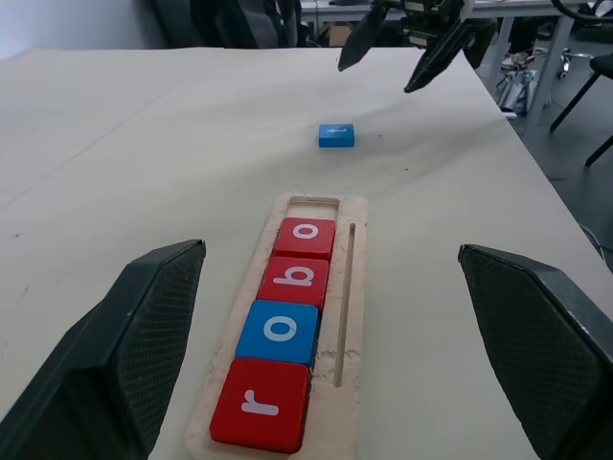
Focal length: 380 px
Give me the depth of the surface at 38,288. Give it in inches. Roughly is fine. 8
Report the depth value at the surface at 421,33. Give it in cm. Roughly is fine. 32
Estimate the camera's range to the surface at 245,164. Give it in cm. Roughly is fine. 31
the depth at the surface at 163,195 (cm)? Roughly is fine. 28
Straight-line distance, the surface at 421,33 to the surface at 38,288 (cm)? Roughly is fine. 34
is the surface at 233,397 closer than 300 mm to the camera yes
